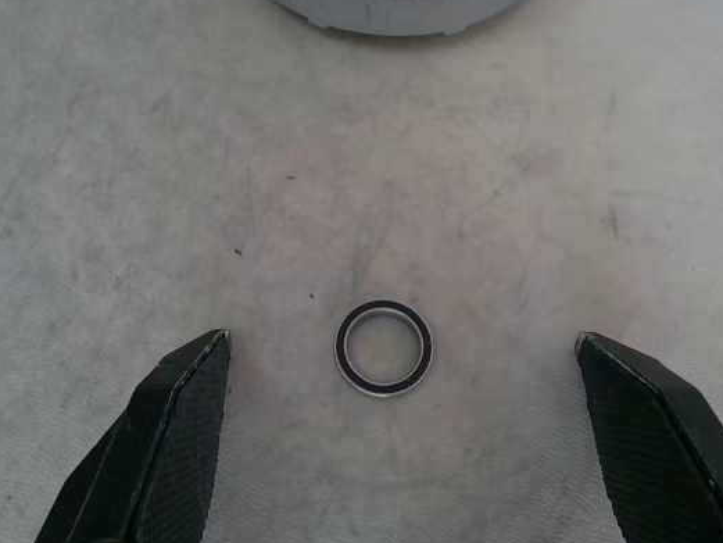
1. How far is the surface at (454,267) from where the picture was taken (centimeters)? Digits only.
11.6
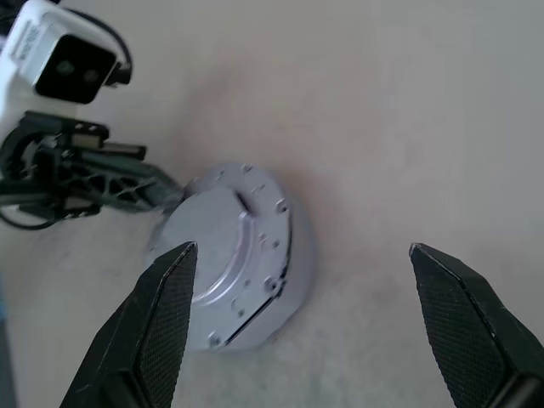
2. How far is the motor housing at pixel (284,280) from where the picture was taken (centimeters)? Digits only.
14.1
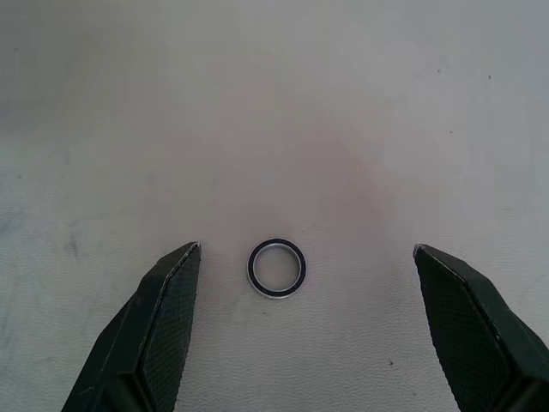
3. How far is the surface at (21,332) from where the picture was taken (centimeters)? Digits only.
9.7
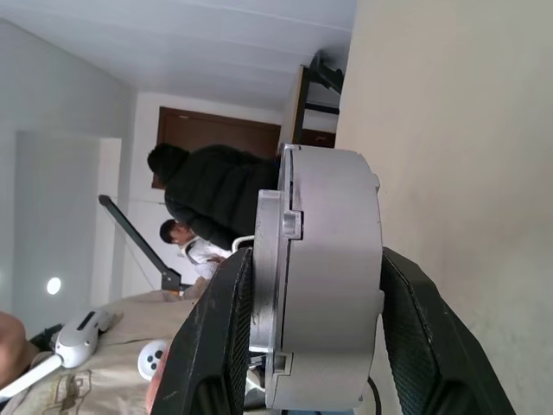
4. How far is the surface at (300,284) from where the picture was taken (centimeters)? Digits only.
8.1
